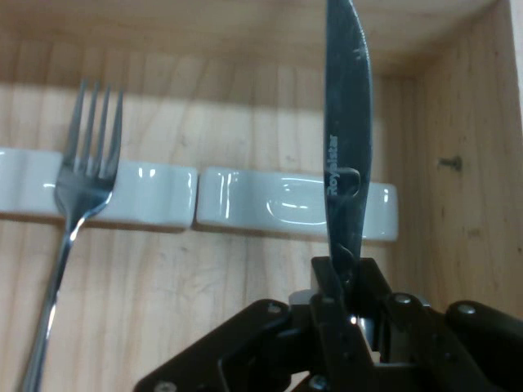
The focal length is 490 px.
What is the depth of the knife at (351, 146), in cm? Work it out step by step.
True size: about 1.6 cm
Endpoints: (324, 146), (371, 146)
Apparent size = 371 - 324 = 47 px
Distance from the camera = focal length * true size / apparent size = 490 * 1.6 / 47 = 16.7 cm
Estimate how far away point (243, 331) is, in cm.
12.1
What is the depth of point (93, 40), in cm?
28.3
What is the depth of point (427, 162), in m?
0.293
